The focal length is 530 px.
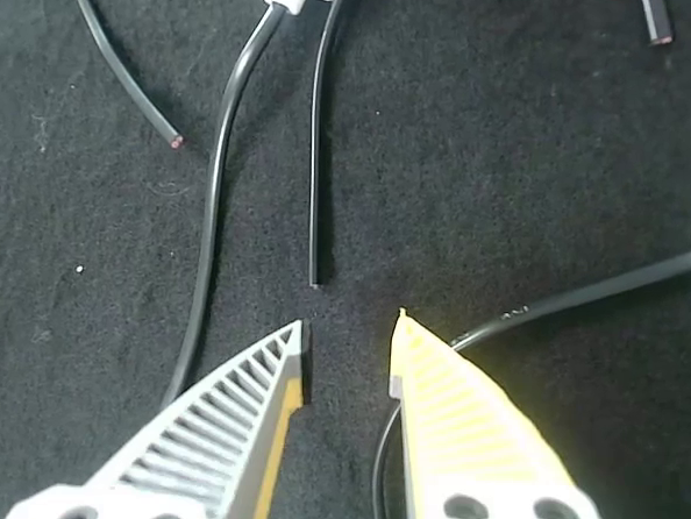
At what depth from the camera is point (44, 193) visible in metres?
0.182

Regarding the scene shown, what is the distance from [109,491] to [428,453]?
4.9 cm

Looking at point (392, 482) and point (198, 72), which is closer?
point (392, 482)

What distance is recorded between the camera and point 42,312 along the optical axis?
7.13 inches

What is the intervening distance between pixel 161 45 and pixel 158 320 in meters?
0.088

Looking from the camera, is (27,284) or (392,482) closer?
(392,482)

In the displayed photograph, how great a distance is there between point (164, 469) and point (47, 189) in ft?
0.447

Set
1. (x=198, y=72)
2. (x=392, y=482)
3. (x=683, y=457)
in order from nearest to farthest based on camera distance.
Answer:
(x=683, y=457) → (x=392, y=482) → (x=198, y=72)

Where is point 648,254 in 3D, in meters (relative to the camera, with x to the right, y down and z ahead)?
(0.071, -0.001, 0.127)

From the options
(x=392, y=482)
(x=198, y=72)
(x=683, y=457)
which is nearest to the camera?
(x=683, y=457)

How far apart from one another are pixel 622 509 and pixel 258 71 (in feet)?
0.492

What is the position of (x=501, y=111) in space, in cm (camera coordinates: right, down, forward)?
(4.0, -3.8, 13.8)

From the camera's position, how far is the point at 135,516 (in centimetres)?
7.0

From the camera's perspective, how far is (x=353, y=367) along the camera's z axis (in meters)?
0.148

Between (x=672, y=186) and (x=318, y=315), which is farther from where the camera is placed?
(x=318, y=315)

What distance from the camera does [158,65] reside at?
0.553 ft

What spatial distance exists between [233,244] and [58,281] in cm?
6.8

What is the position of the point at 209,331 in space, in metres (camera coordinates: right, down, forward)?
(-0.041, 0.022, 0.161)

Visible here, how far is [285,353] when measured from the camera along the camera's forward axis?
0.112 m

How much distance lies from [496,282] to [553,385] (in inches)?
1.12

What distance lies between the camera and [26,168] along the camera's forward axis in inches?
7.26

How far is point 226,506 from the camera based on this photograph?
76mm

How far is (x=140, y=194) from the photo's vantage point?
0.558 feet
